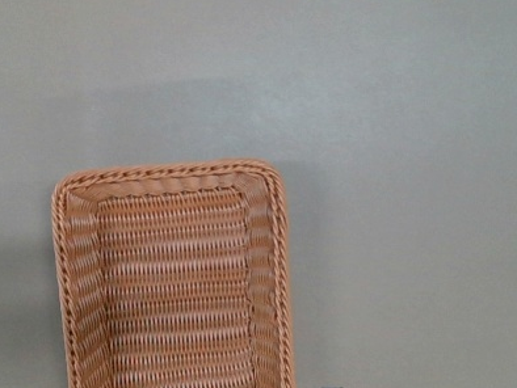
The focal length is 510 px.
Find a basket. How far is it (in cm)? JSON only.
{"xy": [171, 251], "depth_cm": 58.6}
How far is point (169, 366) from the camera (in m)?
0.603
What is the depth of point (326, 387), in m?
0.608
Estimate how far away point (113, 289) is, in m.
0.588
